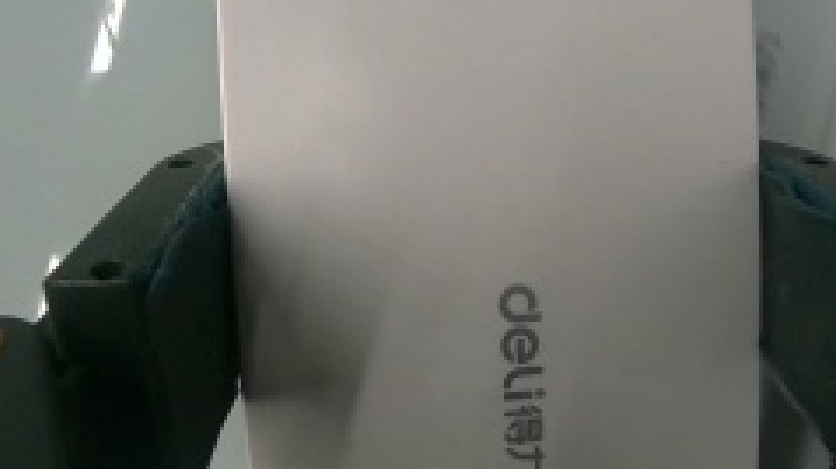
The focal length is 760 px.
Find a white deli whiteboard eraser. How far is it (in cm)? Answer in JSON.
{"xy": [491, 40], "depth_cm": 8.7}
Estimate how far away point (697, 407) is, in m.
0.09
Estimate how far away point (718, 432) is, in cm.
9.4
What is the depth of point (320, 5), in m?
0.09
